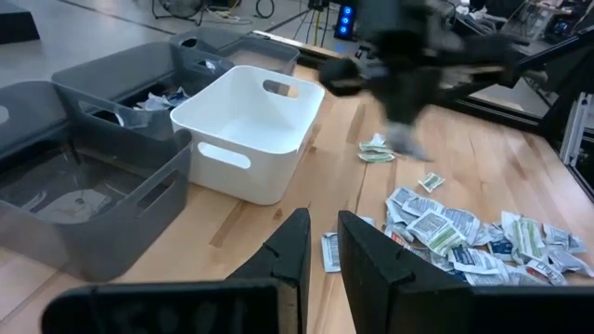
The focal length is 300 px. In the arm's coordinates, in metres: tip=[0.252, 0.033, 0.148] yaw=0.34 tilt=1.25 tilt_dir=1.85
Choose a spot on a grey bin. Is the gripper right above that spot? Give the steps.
Grey bin: pixel (85, 231)
Where the gripper would land: below the image
Offset right in the image: about -0.144 m
Offset up in the image: about 0.063 m
Image right, in the arm's axes = (cos(yaw), sin(yaw)) = (cos(0.34), sin(0.34)) = (0.943, 0.333)
Image up, in the arm's axes = (-sin(yaw), cos(yaw)) = (-0.333, 0.943)
Move = offset right * image right + offset up * image up = -0.144 * (0.943, 0.333) + 0.063 * (-0.333, 0.943) = (-0.157, 0.011) m
Goal = tip + move = (0.252, 0.033) + (-0.157, 0.011) = (0.095, 0.044) m
Length of the move = sqrt((-0.157)^2 + 0.011^2) = 0.157 m
Lined up (within 0.02 m)? 0.157 >= 0.02, so no
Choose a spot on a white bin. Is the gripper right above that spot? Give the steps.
White bin: pixel (248, 123)
Where the gripper would land: below the image
Offset right in the image: about -0.063 m
Offset up in the image: about 0.350 m
Image right, in the arm's axes = (cos(yaw), sin(yaw)) = (cos(0.34), sin(0.34)) = (0.943, 0.333)
Image up, in the arm's axes = (-sin(yaw), cos(yaw)) = (-0.333, 0.943)
Move = offset right * image right + offset up * image up = -0.063 * (0.943, 0.333) + 0.350 * (-0.333, 0.943) = (-0.176, 0.309) m
Goal = tip + move = (0.252, 0.033) + (-0.176, 0.309) = (0.076, 0.342) m
Length of the move = sqrt((-0.176)^2 + 0.309^2) = 0.356 m
Lined up (within 0.02 m)? 0.356 >= 0.02, so no
